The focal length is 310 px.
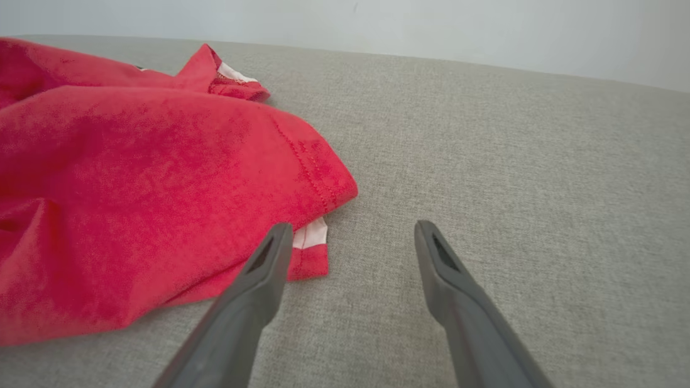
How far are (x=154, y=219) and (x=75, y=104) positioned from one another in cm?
5.6

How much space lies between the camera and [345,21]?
47.6 cm

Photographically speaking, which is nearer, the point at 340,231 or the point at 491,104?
the point at 340,231

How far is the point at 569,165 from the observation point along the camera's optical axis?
0.19 meters

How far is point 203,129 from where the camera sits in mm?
147

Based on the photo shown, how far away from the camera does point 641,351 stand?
11.2 cm

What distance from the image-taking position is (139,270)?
13.2 centimetres

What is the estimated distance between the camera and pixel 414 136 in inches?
8.27

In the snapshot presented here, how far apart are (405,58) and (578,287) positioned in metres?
0.26

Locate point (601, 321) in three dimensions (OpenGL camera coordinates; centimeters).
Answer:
(11.2, -5.5, -12.1)

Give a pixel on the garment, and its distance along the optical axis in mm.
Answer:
(119,173), 143 mm

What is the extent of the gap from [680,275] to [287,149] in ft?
0.67

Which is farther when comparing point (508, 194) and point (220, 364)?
point (508, 194)

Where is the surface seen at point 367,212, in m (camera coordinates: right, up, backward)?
(0.013, -0.010, -0.166)

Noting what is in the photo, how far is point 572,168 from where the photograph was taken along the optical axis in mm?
186

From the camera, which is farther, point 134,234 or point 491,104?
point 491,104

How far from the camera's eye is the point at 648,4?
360 millimetres

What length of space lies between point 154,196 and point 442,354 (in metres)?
0.14
